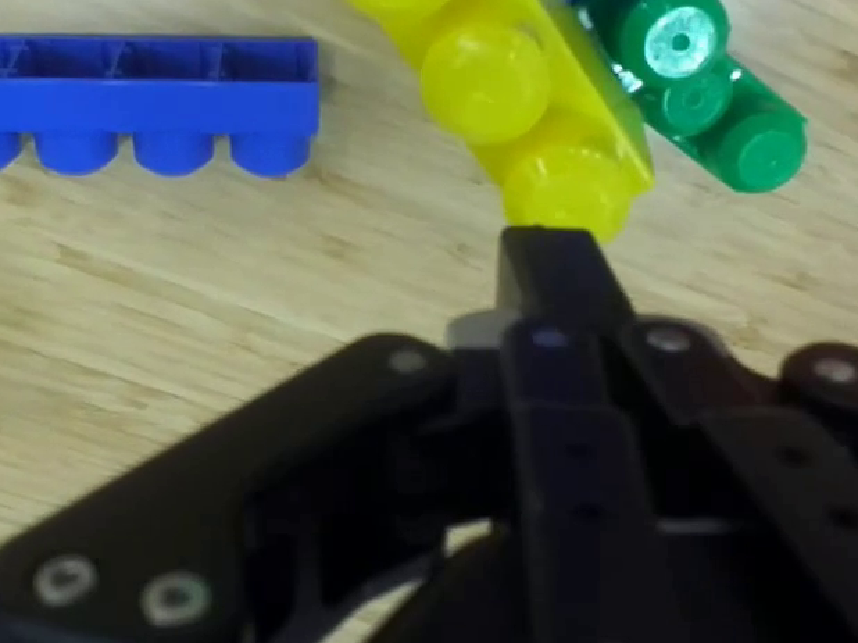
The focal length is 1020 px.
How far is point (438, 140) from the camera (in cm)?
36.1
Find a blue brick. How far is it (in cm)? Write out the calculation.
Location: (72, 90)
Edge pixels: (108, 163), (109, 36)
Apparent size = √((109 − 108)² + (163 − 36)²) = 127 px
True size ≈ 4.2 cm
Distance from the camera = focal length × true size / apparent size = 1020 × 4.2 / 127 = 33.7 cm
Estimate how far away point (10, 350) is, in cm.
40.1
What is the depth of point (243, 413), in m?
0.109
